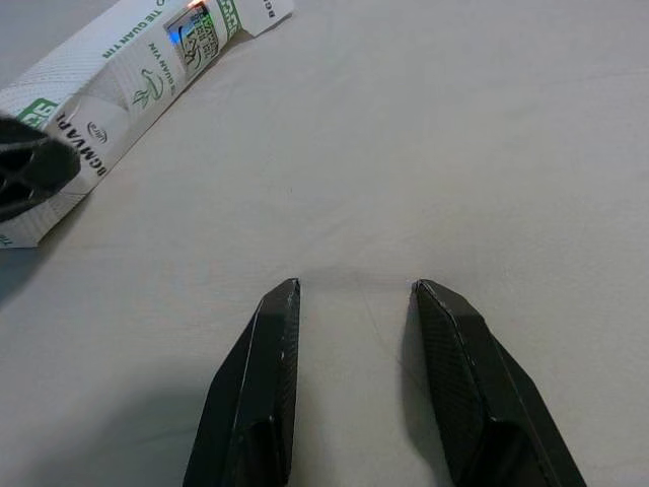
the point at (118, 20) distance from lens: 154 mm
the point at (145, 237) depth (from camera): 132 mm
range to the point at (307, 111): 160 mm
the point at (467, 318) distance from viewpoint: 80 mm
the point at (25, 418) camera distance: 101 mm
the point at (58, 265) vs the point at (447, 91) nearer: the point at (58, 265)
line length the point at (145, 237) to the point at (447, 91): 120 mm
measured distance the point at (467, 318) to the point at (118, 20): 161 mm
